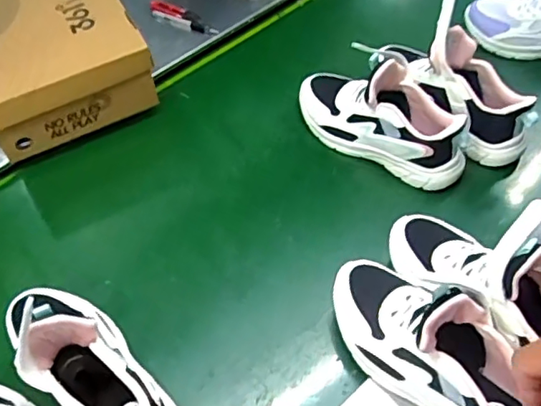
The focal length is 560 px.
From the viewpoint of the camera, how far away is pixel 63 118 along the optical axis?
80.1 centimetres

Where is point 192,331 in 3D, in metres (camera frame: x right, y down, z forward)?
(-0.094, 0.153, 0.684)

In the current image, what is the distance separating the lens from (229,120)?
2.909 feet

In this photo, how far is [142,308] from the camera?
69.9cm

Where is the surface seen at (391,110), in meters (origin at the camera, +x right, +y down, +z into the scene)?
(0.161, -0.123, 0.747)

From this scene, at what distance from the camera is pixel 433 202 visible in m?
0.772

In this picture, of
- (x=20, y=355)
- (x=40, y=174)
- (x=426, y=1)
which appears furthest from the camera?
(x=426, y=1)

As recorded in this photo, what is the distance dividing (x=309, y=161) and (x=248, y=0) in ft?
1.343

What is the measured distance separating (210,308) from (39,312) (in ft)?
0.706

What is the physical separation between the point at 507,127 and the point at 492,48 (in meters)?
0.241

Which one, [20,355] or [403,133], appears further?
[403,133]

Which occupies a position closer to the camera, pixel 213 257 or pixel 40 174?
pixel 213 257

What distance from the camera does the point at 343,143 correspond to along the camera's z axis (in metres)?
0.825

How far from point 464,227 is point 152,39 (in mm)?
612

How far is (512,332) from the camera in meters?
0.551

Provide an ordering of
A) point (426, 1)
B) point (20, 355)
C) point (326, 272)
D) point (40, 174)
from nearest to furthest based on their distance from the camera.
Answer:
point (20, 355), point (326, 272), point (40, 174), point (426, 1)

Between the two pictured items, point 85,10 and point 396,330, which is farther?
point 85,10

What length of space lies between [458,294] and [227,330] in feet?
0.942

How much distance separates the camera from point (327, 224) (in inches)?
30.11

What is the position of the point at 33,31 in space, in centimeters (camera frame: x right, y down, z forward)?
(-34.9, -25.1, 80.7)

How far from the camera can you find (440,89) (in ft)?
2.611

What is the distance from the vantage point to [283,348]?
26.34 inches

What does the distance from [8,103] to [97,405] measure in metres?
0.418
